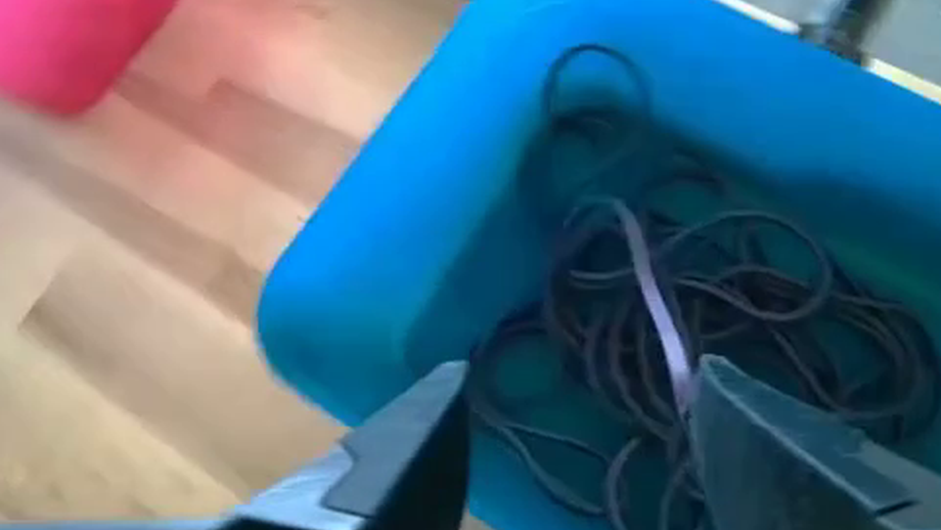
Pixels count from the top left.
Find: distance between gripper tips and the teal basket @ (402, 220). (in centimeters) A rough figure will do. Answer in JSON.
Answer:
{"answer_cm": 8}
